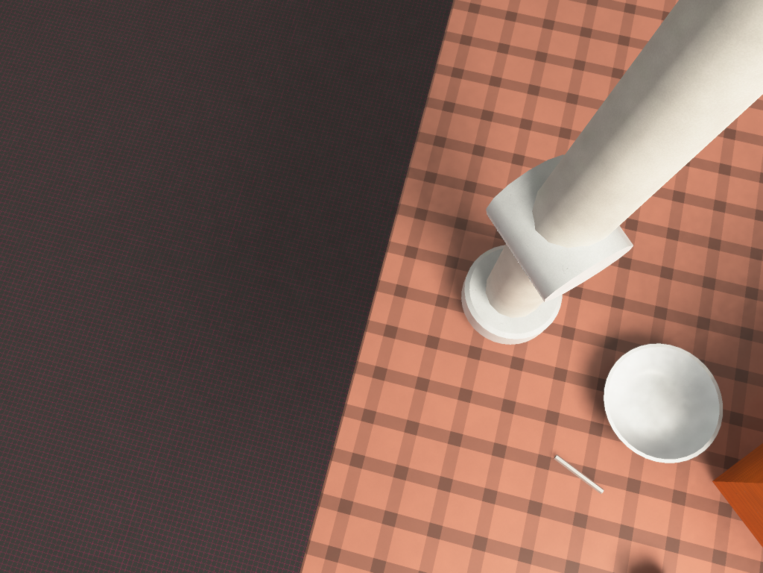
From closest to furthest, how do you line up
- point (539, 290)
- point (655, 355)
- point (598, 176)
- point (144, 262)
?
1. point (598, 176)
2. point (539, 290)
3. point (655, 355)
4. point (144, 262)

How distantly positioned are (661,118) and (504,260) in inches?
8.77

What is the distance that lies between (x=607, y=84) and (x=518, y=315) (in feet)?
0.92

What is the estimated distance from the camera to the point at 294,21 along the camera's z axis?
176.1cm

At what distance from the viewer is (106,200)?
1.64 metres

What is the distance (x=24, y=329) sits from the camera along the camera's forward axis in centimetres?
155.6

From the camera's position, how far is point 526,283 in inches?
19.66

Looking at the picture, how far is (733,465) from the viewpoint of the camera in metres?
0.60

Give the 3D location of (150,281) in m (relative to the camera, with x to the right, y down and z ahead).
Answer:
(-0.537, -0.011, 1.583)

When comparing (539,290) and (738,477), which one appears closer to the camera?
(539,290)

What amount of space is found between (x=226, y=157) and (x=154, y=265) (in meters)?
0.31

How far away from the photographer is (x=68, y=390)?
151.9cm

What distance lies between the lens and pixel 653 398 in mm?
612

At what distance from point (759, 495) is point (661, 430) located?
0.305 feet

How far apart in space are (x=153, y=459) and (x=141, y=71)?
0.96 metres

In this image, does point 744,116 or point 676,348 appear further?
point 744,116

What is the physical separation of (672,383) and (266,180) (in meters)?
1.21

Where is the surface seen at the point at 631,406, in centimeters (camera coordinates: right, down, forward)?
(22.4, 10.8, 61.0)

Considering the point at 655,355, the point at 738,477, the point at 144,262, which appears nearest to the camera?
the point at 738,477

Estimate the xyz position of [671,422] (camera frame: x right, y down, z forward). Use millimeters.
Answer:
(258, 121, 606)

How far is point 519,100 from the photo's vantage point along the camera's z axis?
0.69m

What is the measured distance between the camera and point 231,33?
175.2cm

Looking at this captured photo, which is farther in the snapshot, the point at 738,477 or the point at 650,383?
the point at 650,383
